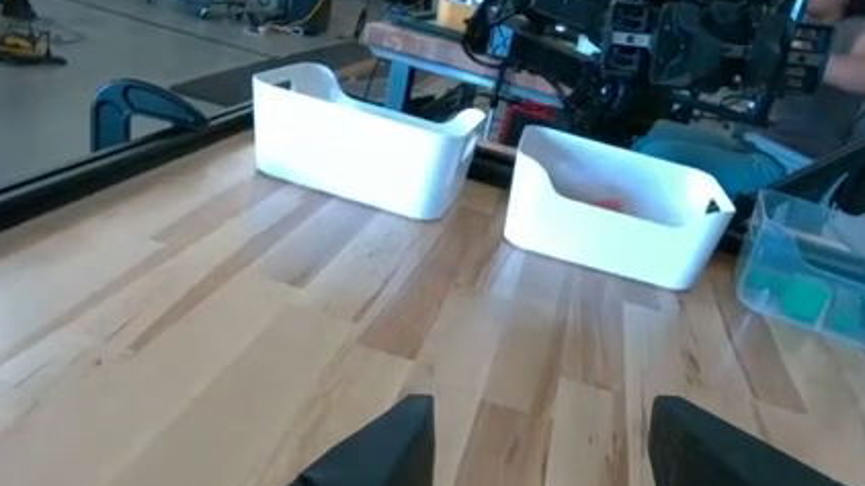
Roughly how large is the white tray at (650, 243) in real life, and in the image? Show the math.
Real size ≈ 17.9 cm
Edge pixels: (513, 182), (718, 239)
Apparent size = √((718 - 513)² + (239 - 182)²) = 213 px
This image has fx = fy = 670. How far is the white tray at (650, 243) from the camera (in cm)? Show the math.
Depth = focal length × real size / apparent size = 670 × 17.9 / 213 = 56.3 cm
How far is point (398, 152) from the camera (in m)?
0.566
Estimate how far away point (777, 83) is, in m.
0.514
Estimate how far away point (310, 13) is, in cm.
473.7
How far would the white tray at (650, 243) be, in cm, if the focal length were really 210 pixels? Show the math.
Depth = focal length × real size / apparent size = 210 × 17.9 / 213 = 17.6 cm
